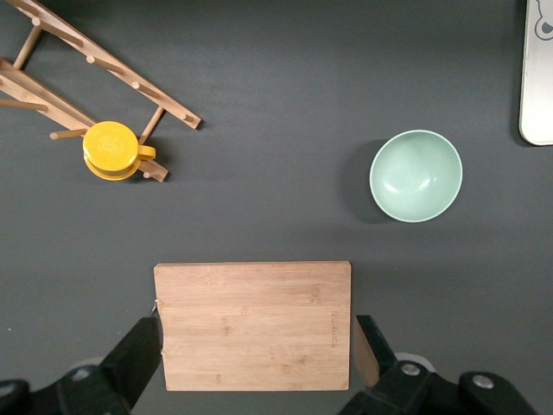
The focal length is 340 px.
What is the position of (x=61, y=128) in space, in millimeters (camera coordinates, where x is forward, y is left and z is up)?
(539, 353, 134)

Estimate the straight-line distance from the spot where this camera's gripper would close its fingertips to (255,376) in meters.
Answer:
0.492

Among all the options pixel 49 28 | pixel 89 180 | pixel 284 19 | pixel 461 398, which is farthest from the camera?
pixel 89 180

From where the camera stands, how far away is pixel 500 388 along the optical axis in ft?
0.306

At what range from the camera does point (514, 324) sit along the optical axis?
58.3 centimetres

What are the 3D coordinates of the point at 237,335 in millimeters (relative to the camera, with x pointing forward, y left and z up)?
(581, 73, -216)

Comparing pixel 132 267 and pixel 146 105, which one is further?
pixel 132 267

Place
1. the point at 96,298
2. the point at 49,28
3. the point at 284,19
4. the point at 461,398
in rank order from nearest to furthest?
the point at 461,398
the point at 49,28
the point at 284,19
the point at 96,298

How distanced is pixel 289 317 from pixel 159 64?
46.2cm

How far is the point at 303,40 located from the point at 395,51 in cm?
14.1

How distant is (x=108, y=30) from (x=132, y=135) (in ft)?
0.650

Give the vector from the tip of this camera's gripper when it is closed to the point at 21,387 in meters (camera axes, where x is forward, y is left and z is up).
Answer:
(-0.067, 0.065, 0.010)

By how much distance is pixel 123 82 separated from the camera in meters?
0.522

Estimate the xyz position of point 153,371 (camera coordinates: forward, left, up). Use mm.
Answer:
(140, 53, -68)

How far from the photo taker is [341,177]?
1.783 feet

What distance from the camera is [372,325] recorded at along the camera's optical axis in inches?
5.39

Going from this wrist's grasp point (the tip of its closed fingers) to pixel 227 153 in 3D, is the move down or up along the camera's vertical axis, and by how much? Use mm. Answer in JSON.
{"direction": "up", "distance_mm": 155}

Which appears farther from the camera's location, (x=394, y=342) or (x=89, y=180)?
(x=394, y=342)

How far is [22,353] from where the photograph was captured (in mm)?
612

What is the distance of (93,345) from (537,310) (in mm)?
792

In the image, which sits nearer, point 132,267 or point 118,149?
point 118,149

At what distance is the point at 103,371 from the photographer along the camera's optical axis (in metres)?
0.111

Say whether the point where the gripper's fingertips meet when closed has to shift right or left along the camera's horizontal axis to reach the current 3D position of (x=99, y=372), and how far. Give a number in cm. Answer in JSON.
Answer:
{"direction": "left", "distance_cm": 4.8}

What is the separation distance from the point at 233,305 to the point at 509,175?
1.648 feet

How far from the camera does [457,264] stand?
0.566m

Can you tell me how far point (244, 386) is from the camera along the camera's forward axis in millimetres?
601

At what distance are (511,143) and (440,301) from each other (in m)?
0.284
